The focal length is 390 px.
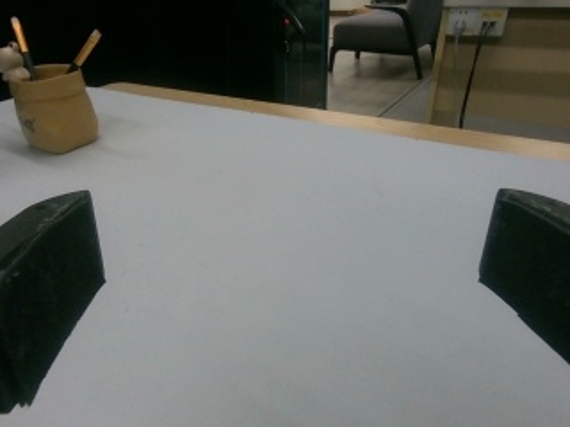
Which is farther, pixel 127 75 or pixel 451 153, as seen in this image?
pixel 127 75

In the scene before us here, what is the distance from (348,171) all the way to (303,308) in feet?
0.543

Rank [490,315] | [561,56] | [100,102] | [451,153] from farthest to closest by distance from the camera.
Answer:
[561,56]
[100,102]
[451,153]
[490,315]

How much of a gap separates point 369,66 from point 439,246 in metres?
3.765

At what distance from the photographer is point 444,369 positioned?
0.576 ft

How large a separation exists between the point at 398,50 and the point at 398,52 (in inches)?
0.56

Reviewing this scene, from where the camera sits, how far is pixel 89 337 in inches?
7.70

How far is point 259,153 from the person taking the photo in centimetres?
38.1

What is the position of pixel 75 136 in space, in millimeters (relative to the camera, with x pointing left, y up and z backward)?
(223, 83, -398)

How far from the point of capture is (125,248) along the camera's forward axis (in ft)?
0.851

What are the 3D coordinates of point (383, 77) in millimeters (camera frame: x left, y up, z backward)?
(-827, 1150, -3310)

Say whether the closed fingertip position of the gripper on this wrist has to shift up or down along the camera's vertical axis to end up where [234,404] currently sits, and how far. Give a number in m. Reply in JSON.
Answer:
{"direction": "down", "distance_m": 0.075}

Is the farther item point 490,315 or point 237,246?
point 237,246

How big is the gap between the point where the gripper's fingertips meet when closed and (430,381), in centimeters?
10.7

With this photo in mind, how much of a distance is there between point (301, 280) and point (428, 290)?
0.229ft

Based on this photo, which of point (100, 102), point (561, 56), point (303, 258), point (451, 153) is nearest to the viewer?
point (303, 258)

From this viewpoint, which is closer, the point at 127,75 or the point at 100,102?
the point at 100,102

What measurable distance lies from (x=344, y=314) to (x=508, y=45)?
1430 mm

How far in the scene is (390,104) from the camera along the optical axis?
2687 mm

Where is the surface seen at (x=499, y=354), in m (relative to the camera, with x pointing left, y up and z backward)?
(-0.097, -0.065, -0.181)

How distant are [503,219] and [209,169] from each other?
0.296 m

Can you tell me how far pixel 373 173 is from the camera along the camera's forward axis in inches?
13.31

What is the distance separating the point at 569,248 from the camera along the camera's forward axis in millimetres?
72

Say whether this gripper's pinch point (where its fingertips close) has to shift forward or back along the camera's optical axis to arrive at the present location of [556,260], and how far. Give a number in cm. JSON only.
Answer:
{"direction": "back", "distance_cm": 3.8}

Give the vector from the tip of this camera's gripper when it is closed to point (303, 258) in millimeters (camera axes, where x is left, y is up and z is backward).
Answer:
(-9, -22, -132)

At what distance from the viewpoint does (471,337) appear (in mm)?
190

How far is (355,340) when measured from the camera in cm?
19.1
